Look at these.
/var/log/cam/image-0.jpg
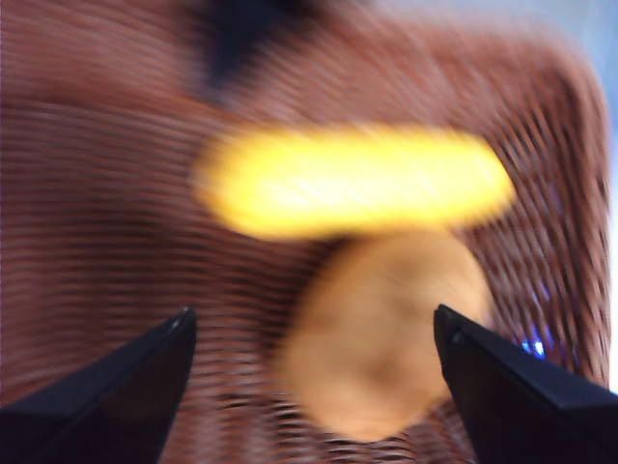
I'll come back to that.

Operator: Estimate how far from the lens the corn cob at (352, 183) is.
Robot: approximately 16.9 cm
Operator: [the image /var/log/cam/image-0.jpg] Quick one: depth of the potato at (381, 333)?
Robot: approximately 17.0 cm
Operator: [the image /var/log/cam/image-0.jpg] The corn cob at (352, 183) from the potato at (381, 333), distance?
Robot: approximately 5.9 cm
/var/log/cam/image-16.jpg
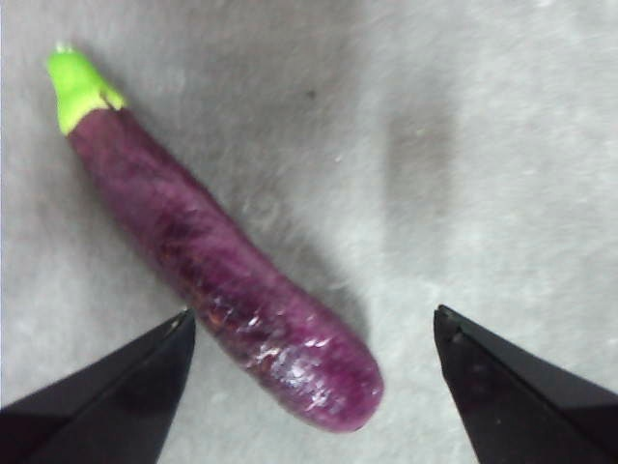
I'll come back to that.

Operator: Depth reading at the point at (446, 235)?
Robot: approximately 21.0 cm
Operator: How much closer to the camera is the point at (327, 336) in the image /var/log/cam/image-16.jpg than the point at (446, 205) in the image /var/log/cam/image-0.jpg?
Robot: 2.7 cm
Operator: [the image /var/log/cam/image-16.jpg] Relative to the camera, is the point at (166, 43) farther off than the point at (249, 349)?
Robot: yes
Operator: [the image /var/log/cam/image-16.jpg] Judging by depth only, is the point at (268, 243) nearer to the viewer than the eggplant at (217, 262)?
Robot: no
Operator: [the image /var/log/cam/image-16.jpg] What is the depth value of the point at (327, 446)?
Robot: approximately 19.5 cm
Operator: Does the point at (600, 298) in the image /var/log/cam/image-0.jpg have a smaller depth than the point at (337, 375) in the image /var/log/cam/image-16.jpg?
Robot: no
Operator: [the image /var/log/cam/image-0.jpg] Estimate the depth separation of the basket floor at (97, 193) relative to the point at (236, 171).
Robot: approximately 2.8 cm
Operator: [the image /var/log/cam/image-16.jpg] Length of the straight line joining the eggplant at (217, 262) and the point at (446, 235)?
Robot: approximately 11.4 cm
